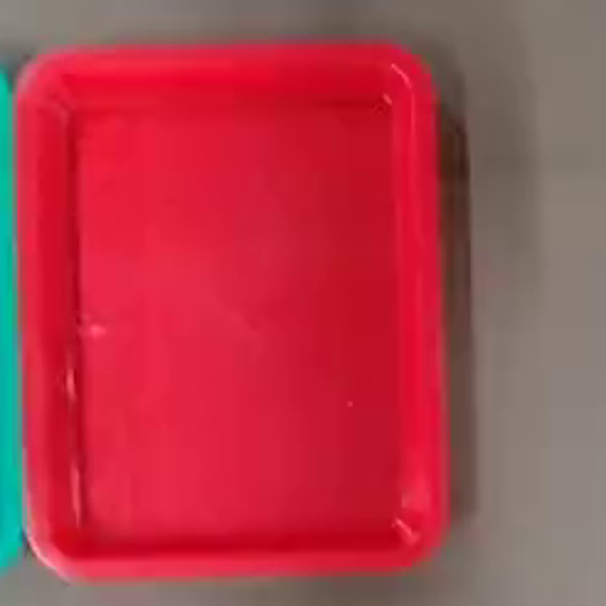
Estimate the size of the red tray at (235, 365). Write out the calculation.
Real size ≈ 32.7 cm
Edge pixels: (226, 48), (239, 573)
Apparent size = √((239 - 226)² + (573 - 48)²) = 525 px
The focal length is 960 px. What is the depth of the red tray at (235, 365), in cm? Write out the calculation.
Depth = focal length × real size / apparent size = 960 × 32.7 / 525 = 59.8 cm
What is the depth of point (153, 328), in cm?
62.2
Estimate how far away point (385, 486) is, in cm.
62.6
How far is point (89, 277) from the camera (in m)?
0.620
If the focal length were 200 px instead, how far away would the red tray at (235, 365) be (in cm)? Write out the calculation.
Depth = focal length × real size / apparent size = 200 × 32.7 / 525 = 12.5 cm
